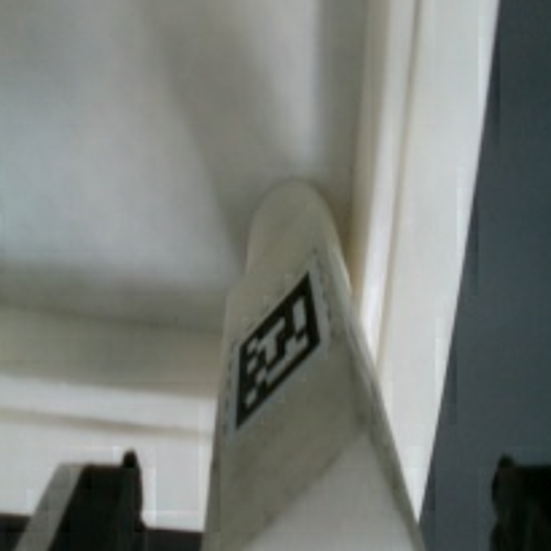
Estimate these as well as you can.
Please compare the plate at 119,135 and the leg at 302,350 and say which is nearer to the camera. -> leg
Nearer to camera: pixel 68,385, or pixel 549,294? -> pixel 68,385
Work out how far pixel 68,385 is from the plate at 119,135. Measure in centimeters. Just the number. -> 4.8
I'd like to know the distance between the leg at 302,350 and pixel 549,294. Measure in centimeters. Just the number. -> 12.8
